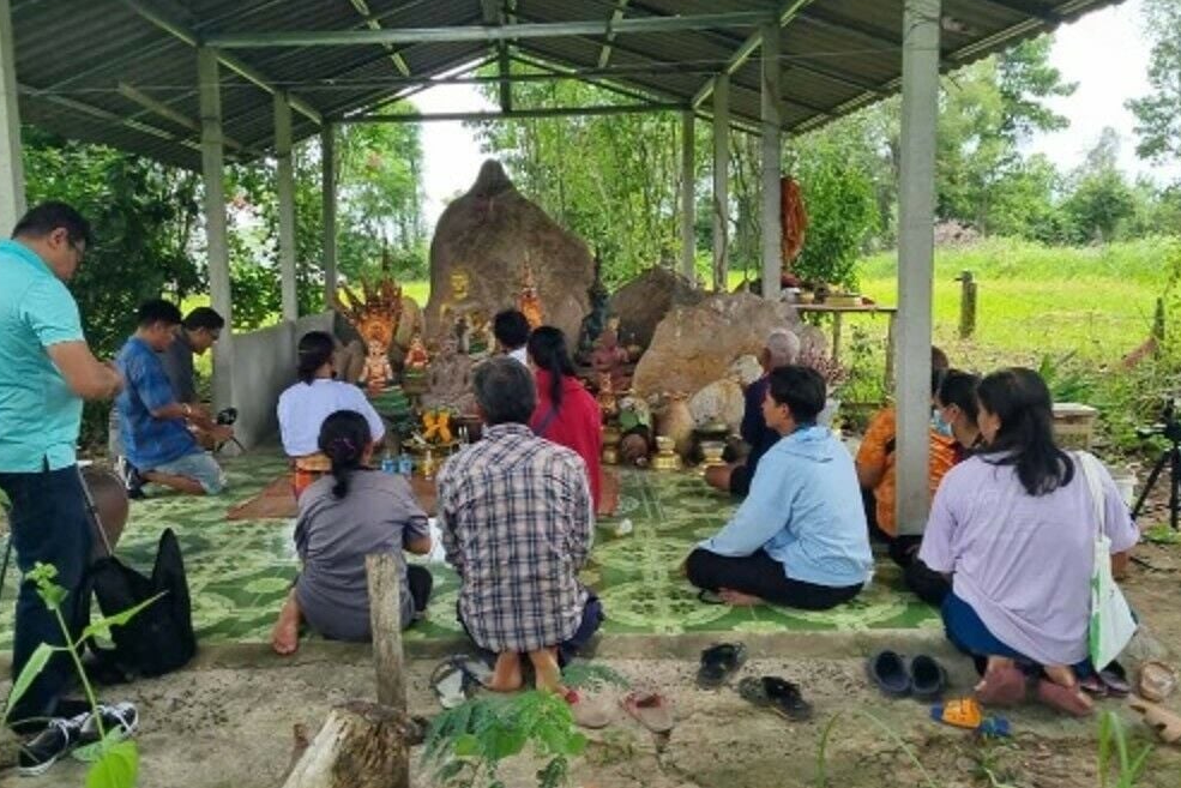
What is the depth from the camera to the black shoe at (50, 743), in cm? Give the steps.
Edges: (19, 766), (90, 716)
Physical size across the line of sight ≈ 26.2 cm
Size in pixels = √((90 - 19)² + (766 - 716)²) = 87 px
Focal length ≈ 1050 px
Distance from the camera = focal length × physical size / size in pixels = 1050 × 26.2 / 87 = 316.2 cm
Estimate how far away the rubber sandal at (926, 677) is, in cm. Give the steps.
Edges: (926, 654), (926, 701)
Physical size across the line of sight ≈ 15.9 cm
Size in pixels = 701 - 654 = 47 px
Distance from the camera = focal length × physical size / size in pixels = 1050 × 15.9 / 47 = 355.2 cm
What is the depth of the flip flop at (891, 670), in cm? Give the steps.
Edges: (888, 649), (888, 696)
Physical size across the line of sight ≈ 16.3 cm
Size in pixels = 696 - 649 = 47 px
Distance from the camera = focal length × physical size / size in pixels = 1050 × 16.3 / 47 = 364.1 cm
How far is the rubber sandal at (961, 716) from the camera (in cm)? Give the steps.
Edges: (931, 713), (984, 713)
Physical size across the line of sight ≈ 16.7 cm
Size in pixels = 984 - 931 = 53 px
Distance from the camera = focal length × physical size / size in pixels = 1050 × 16.7 / 53 = 330.8 cm
